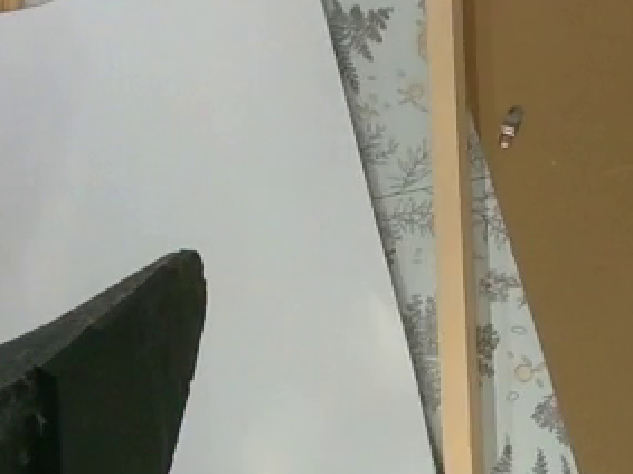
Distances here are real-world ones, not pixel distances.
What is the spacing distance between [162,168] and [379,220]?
0.15 m

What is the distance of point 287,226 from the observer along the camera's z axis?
0.53 meters

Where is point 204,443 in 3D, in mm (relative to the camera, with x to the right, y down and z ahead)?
(-63, 121, 544)

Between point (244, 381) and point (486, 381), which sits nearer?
point (486, 381)

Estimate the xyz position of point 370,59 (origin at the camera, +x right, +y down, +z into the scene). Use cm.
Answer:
(3.2, -10.4, 51.1)

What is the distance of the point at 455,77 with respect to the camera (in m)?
0.47

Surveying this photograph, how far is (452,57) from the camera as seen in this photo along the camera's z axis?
0.47 m

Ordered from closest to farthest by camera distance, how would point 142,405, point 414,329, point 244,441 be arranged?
point 142,405 → point 414,329 → point 244,441

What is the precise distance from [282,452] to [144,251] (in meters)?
0.15

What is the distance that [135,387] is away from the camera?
0.13 m

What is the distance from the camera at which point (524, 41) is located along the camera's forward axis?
46.8cm

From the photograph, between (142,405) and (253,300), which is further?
(253,300)

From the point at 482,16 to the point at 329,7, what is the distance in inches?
3.79

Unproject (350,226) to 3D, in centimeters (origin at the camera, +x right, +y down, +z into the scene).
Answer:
(2.1, -0.6, 51.0)

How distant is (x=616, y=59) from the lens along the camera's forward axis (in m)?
0.45

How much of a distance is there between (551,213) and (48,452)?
389 millimetres

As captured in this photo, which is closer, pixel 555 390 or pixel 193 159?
pixel 555 390

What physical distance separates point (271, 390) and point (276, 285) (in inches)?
2.38

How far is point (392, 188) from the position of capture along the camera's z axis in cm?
50.0

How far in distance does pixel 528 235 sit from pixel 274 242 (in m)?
0.15

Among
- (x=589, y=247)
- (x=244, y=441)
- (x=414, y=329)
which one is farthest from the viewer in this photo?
(x=244, y=441)

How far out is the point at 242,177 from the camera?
544 mm

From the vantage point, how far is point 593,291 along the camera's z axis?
44.5cm
